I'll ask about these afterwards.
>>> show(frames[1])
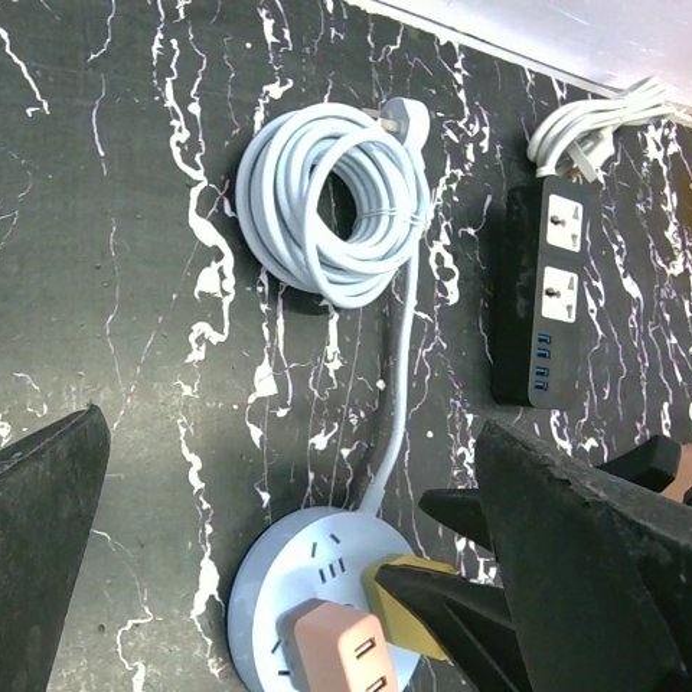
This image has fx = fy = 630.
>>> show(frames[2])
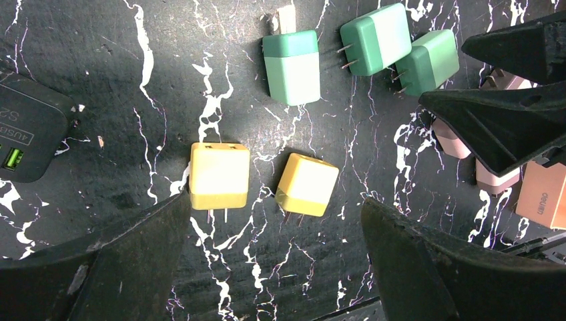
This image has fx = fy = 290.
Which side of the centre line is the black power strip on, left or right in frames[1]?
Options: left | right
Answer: right
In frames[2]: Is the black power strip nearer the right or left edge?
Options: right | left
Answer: left
